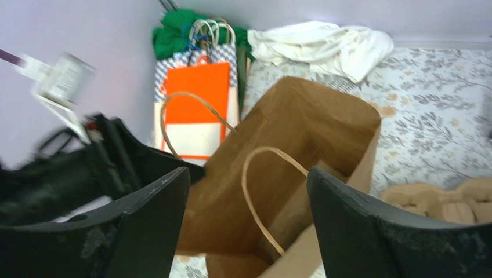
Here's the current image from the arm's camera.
**Which horizontal direction does the brown paper bag located at x=308, y=120 take toward the brown pulp cup carrier located at x=462, y=205 in this image, right or left?**
right

**On screen, must the brown paper bag located at x=308, y=120 move down or up to reach the brown pulp cup carrier located at x=462, y=205?**
down

**Can you tell me whether moving the gripper 30 cm forward would leave its fingertips short of the brown paper bag located at x=308, y=120? Answer yes or no.**
no

